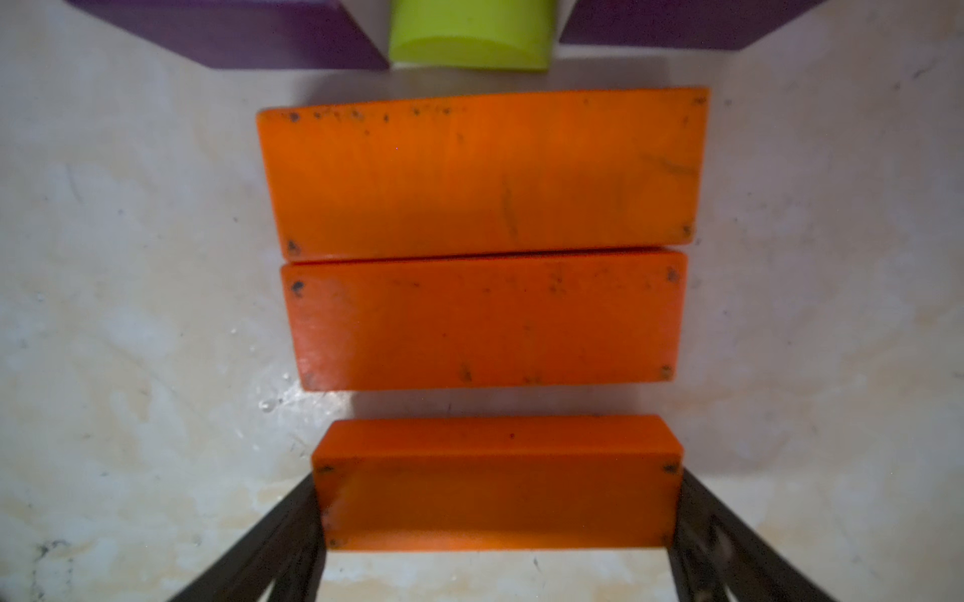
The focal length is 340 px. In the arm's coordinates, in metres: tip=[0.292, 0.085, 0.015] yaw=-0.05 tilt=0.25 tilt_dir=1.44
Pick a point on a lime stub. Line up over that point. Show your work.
Lime stub: at (469, 36)
Going straight down, the gripper lands at: (485, 490)
Gap right in the image ≈ -0.005 m
Gap up in the image ≈ 0.100 m
Image right, in the arm's axes = (cos(yaw), sin(yaw)) = (cos(-0.05), sin(-0.05)) = (0.999, -0.050)
Image up, in the arm's axes = (-sin(yaw), cos(yaw)) = (0.050, 0.999)
Move = gap right × image right + gap up × image up = -0.005 × (0.999, -0.050) + 0.100 × (0.050, 0.999) = (0.000, 0.100) m
New position = tip + move = (0.292, 0.085) + (0.000, 0.100) = (0.292, 0.185) m
Length of the move = √(0.000² + 0.100²) = 0.100 m
Lined up to begin with (within 0.02 m)? 0.100 ≥ 0.02, so no
